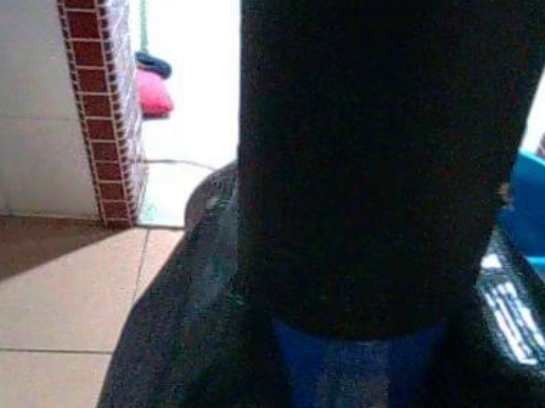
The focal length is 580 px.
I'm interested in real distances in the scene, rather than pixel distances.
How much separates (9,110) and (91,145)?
14.8 cm

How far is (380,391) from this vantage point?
0.066 metres

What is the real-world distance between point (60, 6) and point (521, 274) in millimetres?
915

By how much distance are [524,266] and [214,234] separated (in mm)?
36

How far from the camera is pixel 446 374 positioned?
0.065m

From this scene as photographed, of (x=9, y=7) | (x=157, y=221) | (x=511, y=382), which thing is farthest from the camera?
(x=157, y=221)

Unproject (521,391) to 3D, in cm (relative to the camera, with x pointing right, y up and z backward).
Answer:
(2.4, -1.8, -5.8)

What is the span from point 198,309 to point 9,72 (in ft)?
3.324

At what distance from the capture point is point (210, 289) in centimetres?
6.2

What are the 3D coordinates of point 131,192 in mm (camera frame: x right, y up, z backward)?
(-270, 25, -1130)

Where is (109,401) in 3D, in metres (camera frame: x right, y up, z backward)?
(-0.016, -0.019, -0.059)

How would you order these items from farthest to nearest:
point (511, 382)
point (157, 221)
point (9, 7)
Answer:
point (157, 221) > point (9, 7) > point (511, 382)

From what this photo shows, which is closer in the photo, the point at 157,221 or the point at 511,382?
the point at 511,382

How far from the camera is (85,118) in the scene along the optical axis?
1.002 metres

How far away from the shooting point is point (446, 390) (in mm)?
65

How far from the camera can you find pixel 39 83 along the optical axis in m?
0.965

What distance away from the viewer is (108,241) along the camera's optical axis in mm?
1165

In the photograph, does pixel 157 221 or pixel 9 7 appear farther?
pixel 157 221

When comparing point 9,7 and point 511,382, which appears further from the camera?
point 9,7

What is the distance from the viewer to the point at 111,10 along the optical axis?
2.905 ft

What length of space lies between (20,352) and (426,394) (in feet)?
3.418

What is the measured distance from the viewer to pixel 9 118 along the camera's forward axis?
101.9cm
